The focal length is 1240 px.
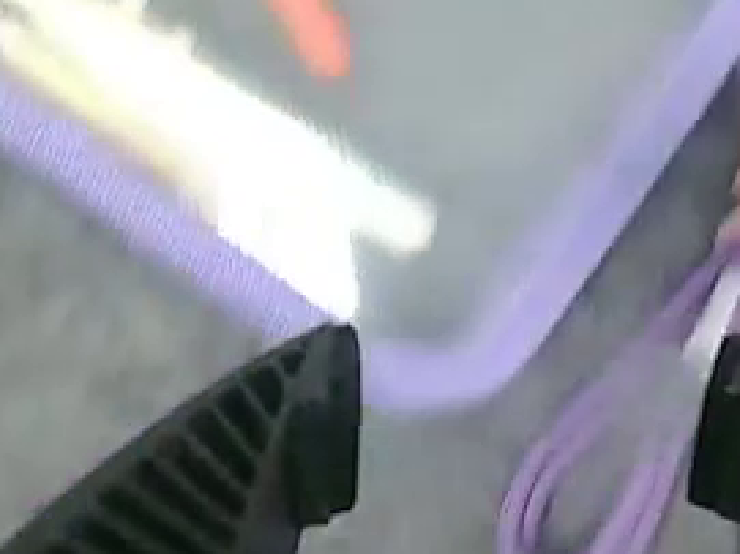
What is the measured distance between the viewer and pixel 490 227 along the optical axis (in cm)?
27.1

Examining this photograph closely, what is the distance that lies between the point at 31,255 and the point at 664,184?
139 millimetres

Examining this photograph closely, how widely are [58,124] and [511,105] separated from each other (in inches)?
3.86

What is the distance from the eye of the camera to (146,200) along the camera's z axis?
26.5 centimetres

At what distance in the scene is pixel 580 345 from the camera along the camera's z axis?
10.65 inches

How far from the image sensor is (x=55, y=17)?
0.269 m

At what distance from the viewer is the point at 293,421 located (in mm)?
120

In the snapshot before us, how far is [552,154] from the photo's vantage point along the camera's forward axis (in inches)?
10.68

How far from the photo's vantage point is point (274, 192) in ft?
0.883

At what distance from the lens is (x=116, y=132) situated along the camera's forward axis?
0.268 m

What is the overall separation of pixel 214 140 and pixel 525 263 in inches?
2.86

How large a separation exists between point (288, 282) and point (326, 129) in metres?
0.035

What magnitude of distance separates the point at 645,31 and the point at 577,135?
0.093 ft

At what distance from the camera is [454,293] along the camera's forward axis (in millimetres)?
271

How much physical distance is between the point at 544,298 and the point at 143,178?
0.089m

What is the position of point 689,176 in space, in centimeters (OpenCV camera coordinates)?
(7.1, -2.2, 27.1)

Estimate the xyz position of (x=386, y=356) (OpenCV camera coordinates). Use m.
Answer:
(0.003, 0.016, 0.262)

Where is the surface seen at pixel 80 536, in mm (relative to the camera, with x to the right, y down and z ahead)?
(-23, 20, 102)
